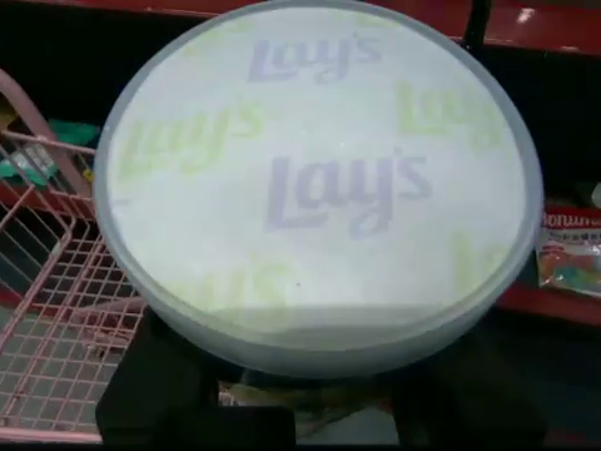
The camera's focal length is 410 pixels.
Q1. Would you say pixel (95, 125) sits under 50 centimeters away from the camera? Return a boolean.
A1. False

